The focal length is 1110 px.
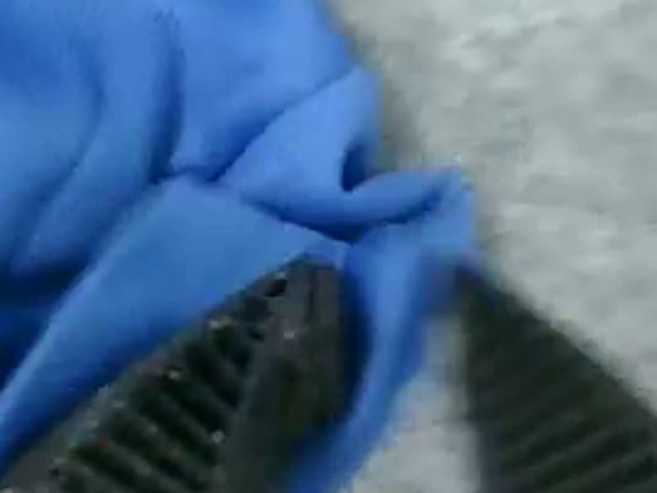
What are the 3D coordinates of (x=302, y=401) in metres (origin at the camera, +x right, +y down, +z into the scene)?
(-0.003, 0.017, 0.127)

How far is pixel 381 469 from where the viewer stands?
158 millimetres

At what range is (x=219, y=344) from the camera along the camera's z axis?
0.12 meters

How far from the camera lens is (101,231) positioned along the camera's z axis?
14.3 cm

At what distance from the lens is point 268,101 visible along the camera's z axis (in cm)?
13.7

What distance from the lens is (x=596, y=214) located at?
5.77 inches

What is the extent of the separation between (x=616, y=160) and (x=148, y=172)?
61 mm

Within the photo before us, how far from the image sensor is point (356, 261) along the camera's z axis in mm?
138

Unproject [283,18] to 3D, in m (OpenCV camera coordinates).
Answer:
(-0.005, -0.027, 0.132)

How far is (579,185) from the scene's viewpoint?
0.14 meters

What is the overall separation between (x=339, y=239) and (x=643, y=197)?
41 millimetres

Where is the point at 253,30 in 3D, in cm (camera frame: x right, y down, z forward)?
(-0.9, -2.6, 13.3)

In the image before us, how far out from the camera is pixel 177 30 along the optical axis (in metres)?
0.14

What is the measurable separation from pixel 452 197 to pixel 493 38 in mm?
21

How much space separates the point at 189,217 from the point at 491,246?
40 mm

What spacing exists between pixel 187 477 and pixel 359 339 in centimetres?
4.1

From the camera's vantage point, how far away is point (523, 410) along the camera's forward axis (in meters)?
0.11
